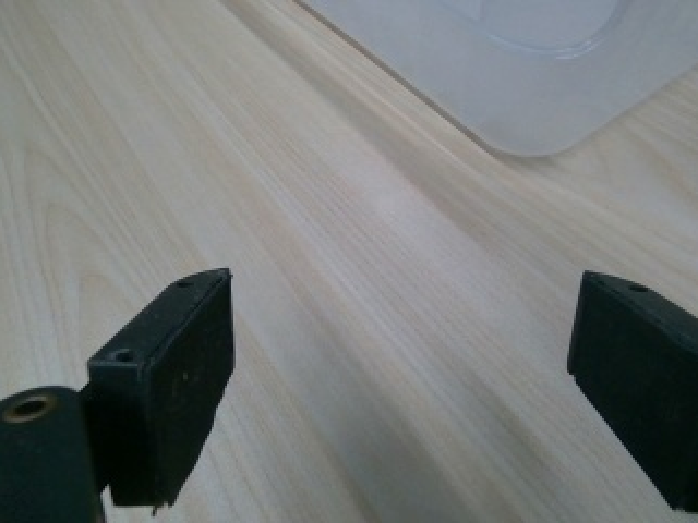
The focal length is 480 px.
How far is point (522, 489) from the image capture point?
0.119m

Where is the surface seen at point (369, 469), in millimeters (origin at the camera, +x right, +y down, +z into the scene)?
(6, 56, 126)

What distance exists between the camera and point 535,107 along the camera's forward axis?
0.477 feet

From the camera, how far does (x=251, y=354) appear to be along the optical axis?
14.8cm

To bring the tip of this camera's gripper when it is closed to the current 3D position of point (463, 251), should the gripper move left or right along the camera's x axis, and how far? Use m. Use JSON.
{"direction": "right", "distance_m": 0.028}

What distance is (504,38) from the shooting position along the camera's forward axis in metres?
0.144

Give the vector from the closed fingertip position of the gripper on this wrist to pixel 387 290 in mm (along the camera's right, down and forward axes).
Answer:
(2, 3, 41)

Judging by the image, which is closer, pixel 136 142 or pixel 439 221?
pixel 439 221

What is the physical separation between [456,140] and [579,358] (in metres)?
0.111

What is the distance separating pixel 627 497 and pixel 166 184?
0.184 metres

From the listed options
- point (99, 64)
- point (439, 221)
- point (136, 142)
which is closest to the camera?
point (439, 221)

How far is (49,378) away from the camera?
15.2cm

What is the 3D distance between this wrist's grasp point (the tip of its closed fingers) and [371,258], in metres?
0.049

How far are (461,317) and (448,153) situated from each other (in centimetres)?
6.8

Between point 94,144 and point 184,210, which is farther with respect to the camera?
point 94,144

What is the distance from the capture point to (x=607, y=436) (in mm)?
123

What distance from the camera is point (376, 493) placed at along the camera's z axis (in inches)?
4.85

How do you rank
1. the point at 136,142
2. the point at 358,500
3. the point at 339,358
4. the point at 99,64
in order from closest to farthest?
1. the point at 358,500
2. the point at 339,358
3. the point at 136,142
4. the point at 99,64

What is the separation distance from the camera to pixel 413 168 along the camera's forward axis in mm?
179

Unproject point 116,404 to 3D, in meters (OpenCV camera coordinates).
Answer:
(-0.030, 0.019, 0.062)

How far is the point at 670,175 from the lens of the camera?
164 millimetres

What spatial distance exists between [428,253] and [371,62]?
0.345ft

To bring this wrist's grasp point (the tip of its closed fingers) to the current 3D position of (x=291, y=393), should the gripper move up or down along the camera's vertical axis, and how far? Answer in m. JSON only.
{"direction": "down", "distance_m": 0.032}

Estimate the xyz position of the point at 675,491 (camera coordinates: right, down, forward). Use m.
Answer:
(0.048, 0.034, 0.069)

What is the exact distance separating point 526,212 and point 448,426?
0.078 m

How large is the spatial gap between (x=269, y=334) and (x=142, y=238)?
0.066m
